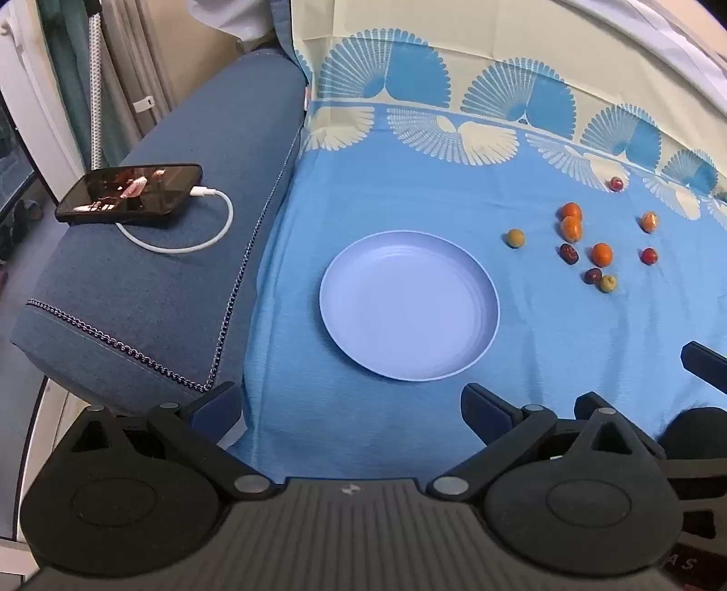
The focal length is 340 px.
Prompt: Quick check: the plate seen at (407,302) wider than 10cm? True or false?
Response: True.

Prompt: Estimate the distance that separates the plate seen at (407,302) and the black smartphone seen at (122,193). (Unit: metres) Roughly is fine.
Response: Around 0.33m.

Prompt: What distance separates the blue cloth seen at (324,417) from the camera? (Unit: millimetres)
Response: Around 312mm.

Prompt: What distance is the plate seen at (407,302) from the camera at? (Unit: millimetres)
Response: Around 384mm.

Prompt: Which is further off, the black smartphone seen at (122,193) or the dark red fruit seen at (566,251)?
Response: The dark red fruit.

